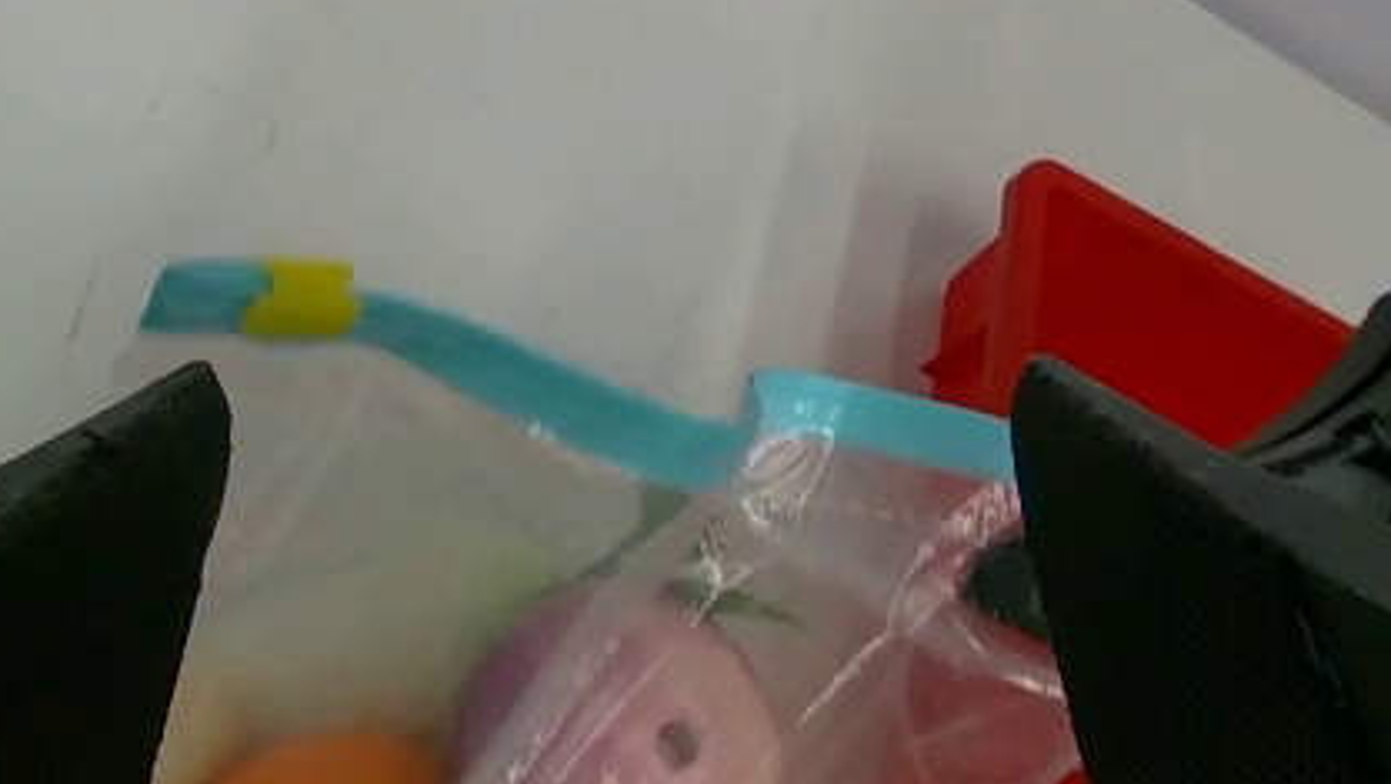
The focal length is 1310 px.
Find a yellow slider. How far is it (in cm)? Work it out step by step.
Position in the image: (305, 301)
Endpoints: (258, 298), (358, 298)
Apparent span = 358 - 258 = 100 px
True span ≈ 3.2 cm
Distance from the camera = focal length * true span / apparent span = 1310 * 3.2 / 100 = 41.9 cm
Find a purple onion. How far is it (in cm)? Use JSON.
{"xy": [638, 745], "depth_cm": 26.5}
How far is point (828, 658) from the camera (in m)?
0.271
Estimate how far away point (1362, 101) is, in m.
0.781
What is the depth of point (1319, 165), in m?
0.723
